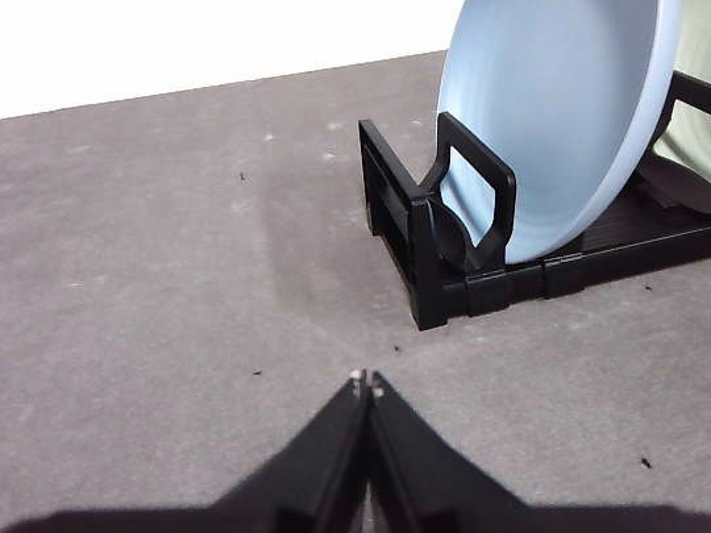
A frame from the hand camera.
more remote of point [202, 495] and point [378, 363]	Point [378, 363].
point [686, 429] depth value	24.9 centimeters.
point [312, 19] depth estimate	71.3 centimeters.
lens-to-point [15, 273] distance	40.9 centimeters.
point [706, 220] z distance from camera	34.7 centimeters.
estimated depth of point [444, 104]	40.3 centimeters.
